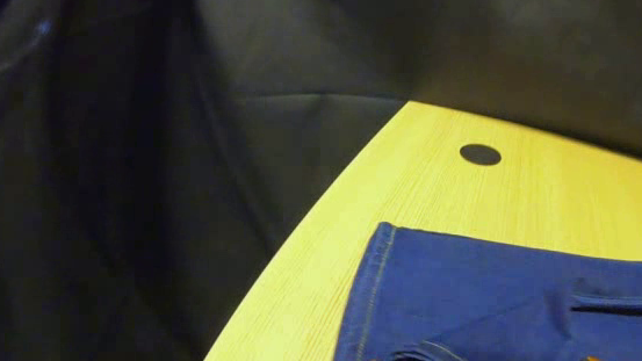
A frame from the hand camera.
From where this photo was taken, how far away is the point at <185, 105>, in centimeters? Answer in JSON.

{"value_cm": 60}

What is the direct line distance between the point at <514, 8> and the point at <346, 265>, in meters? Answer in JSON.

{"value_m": 0.41}

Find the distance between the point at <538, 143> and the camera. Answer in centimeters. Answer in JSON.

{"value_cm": 44}

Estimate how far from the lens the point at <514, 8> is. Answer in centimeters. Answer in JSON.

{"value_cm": 39}

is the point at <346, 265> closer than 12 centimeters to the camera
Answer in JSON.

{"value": false}

